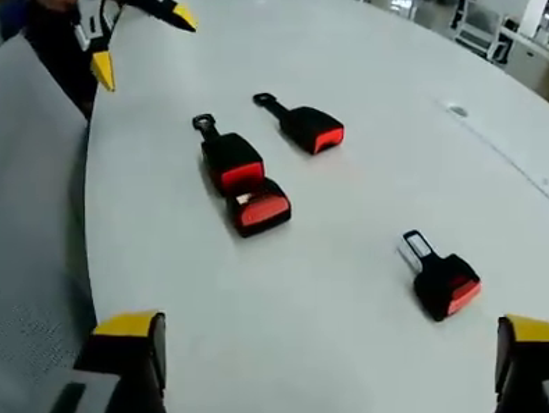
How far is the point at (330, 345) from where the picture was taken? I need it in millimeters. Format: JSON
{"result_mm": 200}
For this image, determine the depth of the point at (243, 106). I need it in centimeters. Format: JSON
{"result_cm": 40.8}
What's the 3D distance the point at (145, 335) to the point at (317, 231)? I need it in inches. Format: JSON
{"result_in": 7.8}
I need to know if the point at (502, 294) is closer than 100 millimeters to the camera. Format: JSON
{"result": false}
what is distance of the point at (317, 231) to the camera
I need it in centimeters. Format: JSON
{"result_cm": 26.8}
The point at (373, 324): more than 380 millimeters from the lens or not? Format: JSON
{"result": false}
